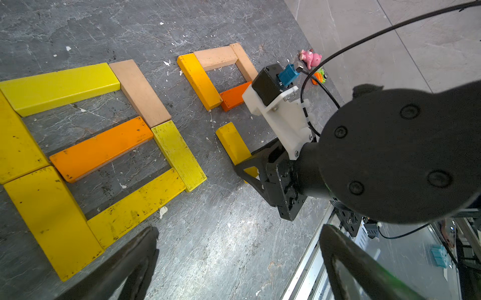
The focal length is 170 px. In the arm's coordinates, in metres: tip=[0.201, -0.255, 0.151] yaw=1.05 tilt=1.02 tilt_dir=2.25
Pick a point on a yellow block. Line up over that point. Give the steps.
Yellow block: pixel (47, 84)
Spot straight below the gripper: (182, 234)
Gap right in the picture ≈ -0.156 m
Gap up in the picture ≈ 0.128 m
Picture right, in the arm's axes = (cos(yaw), sin(yaw)) = (cos(1.05), sin(1.05)) = (0.498, 0.867)
Picture up, in the arm's axes = (-sin(yaw), cos(yaw)) = (-0.867, 0.498)
Move = gap right · picture right + gap up · picture up = -0.156 · (0.498, 0.867) + 0.128 · (-0.867, 0.498) = (-0.189, -0.072) m
New position = tip + move = (0.201, -0.255) + (-0.189, -0.072) = (0.012, -0.327) m
Distance to move = √((-0.189)² + (-0.072)²) = 0.202 m
Lined up before the move (within 0.02 m)? 0.202 ≥ 0.02, so no
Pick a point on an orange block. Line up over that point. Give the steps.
Orange block: pixel (91, 154)
Spot straight below the gripper: (182, 234)
Gap right in the picture ≈ -0.105 m
Gap up in the picture ≈ 0.069 m
Picture right, in the arm's axes = (cos(yaw), sin(yaw)) = (cos(1.05), sin(1.05)) = (0.498, 0.867)
Picture up, in the arm's axes = (-sin(yaw), cos(yaw)) = (-0.867, 0.498)
Move = gap right · picture right + gap up · picture up = -0.105 · (0.498, 0.867) + 0.069 · (-0.867, 0.498) = (-0.112, -0.057) m
New position = tip + move = (0.201, -0.255) + (-0.112, -0.057) = (0.089, -0.312) m
Distance to move = √((-0.112)² + (-0.057)²) = 0.126 m
Lined up before the move (within 0.02 m)? 0.126 ≥ 0.02, so no
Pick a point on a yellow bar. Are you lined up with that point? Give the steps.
Yellow bar: pixel (114, 222)
Spot straight below the gripper: (182, 234)
Gap right in the picture ≈ -0.070 m
Gap up in the picture ≈ 0.010 m
Picture right, in the arm's axes = (cos(yaw), sin(yaw)) = (cos(1.05), sin(1.05)) = (0.498, 0.867)
Picture up, in the arm's axes = (-sin(yaw), cos(yaw)) = (-0.867, 0.498)
Move = gap right · picture right + gap up · picture up = -0.070 · (0.498, 0.867) + 0.010 · (-0.867, 0.498) = (-0.044, -0.056) m
New position = tip + move = (0.201, -0.255) + (-0.044, -0.056) = (0.157, -0.311) m
Distance to move = √((-0.044)² + (-0.056)²) = 0.071 m
Lined up (within 0.02 m)? 0.071 ≥ 0.02, so no
